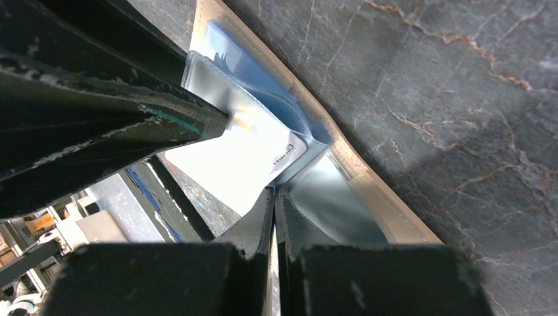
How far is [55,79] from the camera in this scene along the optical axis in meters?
0.053

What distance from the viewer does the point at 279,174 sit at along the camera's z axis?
0.449 feet

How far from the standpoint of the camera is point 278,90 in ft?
0.386

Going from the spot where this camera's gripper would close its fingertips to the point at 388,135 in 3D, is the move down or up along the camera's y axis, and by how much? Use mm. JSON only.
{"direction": "up", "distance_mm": 25}

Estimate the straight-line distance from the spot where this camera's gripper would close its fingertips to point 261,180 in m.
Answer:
0.010

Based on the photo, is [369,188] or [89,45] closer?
[89,45]

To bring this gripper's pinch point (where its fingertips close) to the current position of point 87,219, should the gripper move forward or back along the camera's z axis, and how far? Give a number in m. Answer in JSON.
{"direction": "forward", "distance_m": 0.438}

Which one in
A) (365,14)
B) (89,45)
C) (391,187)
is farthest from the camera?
(391,187)

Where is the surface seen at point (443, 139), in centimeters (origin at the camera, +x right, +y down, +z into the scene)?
(5.0, -0.6, 8.6)

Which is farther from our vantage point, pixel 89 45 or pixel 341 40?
pixel 341 40

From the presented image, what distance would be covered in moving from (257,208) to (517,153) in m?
0.081

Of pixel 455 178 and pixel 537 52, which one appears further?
pixel 455 178

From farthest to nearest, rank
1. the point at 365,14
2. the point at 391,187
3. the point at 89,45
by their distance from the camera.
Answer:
the point at 391,187, the point at 365,14, the point at 89,45

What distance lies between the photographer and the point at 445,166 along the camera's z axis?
0.292 feet

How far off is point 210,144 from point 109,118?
0.092 metres

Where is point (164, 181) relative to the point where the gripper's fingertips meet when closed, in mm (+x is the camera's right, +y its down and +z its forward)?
(-113, 5, 136)

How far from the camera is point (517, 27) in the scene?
0.064 metres

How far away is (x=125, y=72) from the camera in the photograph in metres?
0.071

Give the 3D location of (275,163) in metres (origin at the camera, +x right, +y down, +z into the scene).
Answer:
(-0.001, 0.002, 0.136)

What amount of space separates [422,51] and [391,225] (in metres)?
0.064

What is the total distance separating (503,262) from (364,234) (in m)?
0.046

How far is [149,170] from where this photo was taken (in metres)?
0.298

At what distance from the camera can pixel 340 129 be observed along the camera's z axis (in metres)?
0.110

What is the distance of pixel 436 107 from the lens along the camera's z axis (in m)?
0.083

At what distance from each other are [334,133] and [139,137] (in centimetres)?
7.0

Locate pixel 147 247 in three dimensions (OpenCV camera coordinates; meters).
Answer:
(-0.015, 0.010, 0.033)
